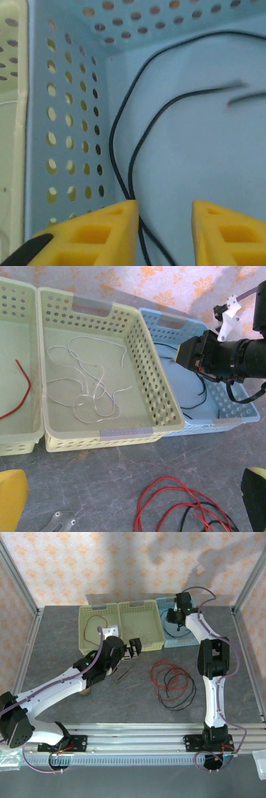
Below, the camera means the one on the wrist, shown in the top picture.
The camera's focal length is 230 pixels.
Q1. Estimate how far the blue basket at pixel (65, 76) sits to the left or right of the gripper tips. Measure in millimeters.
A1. 65 to the left

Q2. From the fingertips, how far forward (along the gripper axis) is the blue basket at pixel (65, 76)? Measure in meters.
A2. 0.075

